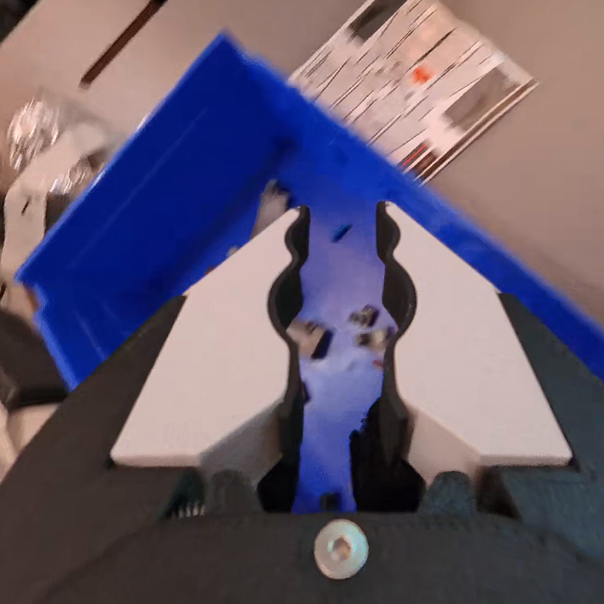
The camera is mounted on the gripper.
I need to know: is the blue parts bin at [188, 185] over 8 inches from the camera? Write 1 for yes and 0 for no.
1
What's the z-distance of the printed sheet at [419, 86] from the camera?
About 11.9 inches.
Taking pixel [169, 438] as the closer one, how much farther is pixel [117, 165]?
It's 8.3 inches farther away.
